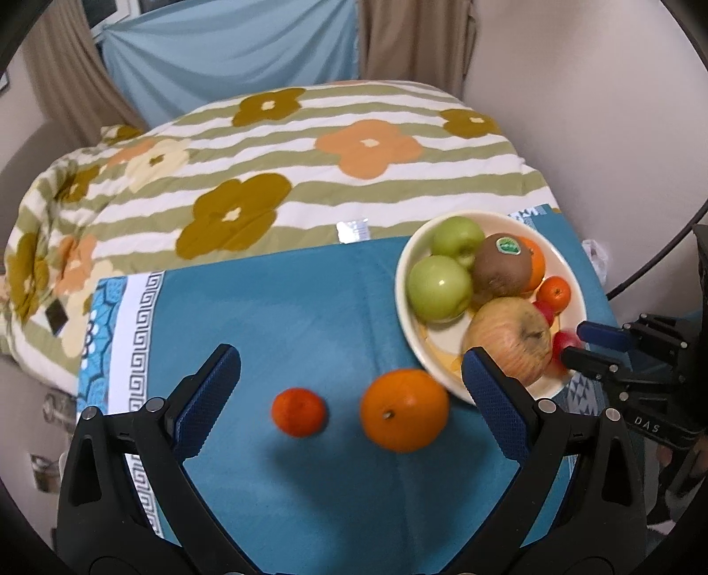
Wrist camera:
From the lens, the oranges seen at (404, 409) is about 149 millimetres away.
In terms of distance to the camera, between the spot at pixel (237, 81) and the spot at pixel (385, 196) the larger belongs to the spot at pixel (237, 81).
In camera coordinates, the spot at pixel (537, 282) has a depth of 215 millimetres.
From the lens, the spot at pixel (459, 303) is about 196 millimetres away.
The spot at pixel (373, 262) appears at a camera distance of 271 millimetres.
From the viewpoint of this photo, the spot at pixel (224, 300) is 249 millimetres away.
The camera is separated from the spot at pixel (201, 480) by 152 millimetres.
